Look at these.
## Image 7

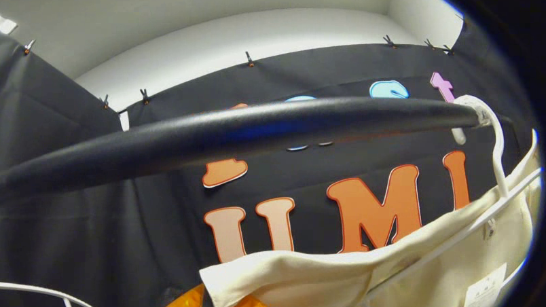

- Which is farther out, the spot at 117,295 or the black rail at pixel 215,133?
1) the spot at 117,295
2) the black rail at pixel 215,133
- 1
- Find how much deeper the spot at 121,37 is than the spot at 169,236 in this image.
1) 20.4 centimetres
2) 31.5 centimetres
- 2
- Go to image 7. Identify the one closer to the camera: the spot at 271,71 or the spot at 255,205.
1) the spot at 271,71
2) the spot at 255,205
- 2
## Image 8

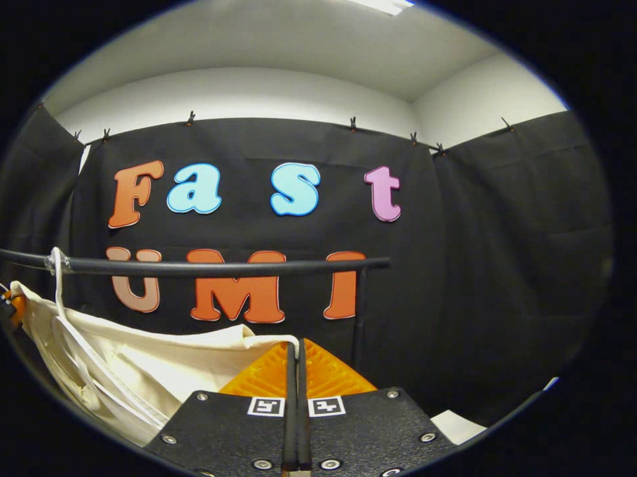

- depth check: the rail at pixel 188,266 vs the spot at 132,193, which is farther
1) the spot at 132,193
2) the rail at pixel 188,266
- 1
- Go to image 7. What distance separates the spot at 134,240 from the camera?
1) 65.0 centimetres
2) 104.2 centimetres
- 1
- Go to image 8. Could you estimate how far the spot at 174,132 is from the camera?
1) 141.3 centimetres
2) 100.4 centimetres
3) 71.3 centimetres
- 3
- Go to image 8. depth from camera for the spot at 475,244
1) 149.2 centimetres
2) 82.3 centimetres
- 2
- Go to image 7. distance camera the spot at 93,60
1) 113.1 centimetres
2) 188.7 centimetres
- 1
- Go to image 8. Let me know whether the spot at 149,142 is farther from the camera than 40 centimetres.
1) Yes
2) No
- 1
